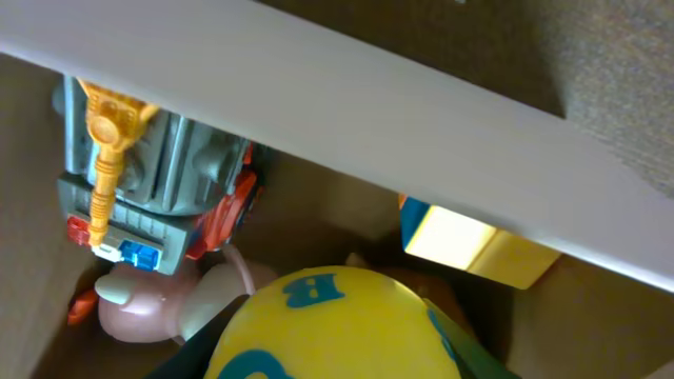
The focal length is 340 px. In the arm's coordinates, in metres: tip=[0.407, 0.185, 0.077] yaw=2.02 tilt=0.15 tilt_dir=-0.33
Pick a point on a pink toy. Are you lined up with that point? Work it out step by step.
Pink toy: pixel (158, 306)
Going straight down, the gripper lands at: (352, 175)
Error right in the picture: about -0.088 m
Error up in the picture: about -0.053 m
Picture right, in the arm's axes = (cos(yaw), sin(yaw)) = (cos(2.02), sin(2.02)) = (-0.434, 0.901)
Picture up, in the arm's axes = (-sin(yaw), cos(yaw)) = (-0.901, -0.434)
Move = error right * picture right + error up * picture up = -0.088 * (-0.434, 0.901) + (-0.053) * (-0.901, -0.434) = (0.086, -0.056) m
Target = tip + move = (0.407, 0.185) + (0.086, -0.056) = (0.493, 0.129) m
Distance to move = sqrt(0.086^2 + (-0.056)^2) = 0.103 m
Lined up (within 0.02 m)? 0.103 >= 0.02, so no
